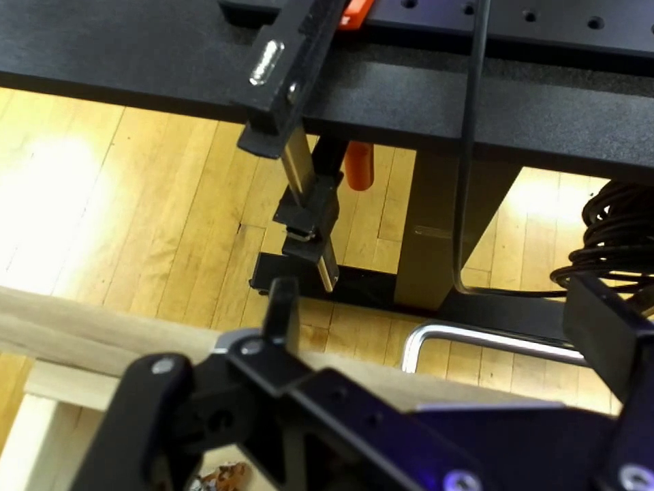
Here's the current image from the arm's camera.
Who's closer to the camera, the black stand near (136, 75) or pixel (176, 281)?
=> The black stand near (136, 75)
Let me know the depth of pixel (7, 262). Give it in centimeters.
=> Approx. 107.8 centimeters
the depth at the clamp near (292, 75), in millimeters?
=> Approx. 173 millimeters
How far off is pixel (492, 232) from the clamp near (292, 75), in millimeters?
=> Approx. 922 millimeters
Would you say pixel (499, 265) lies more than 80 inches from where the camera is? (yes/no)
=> No
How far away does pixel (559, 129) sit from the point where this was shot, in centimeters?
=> Approx. 20.1 centimeters
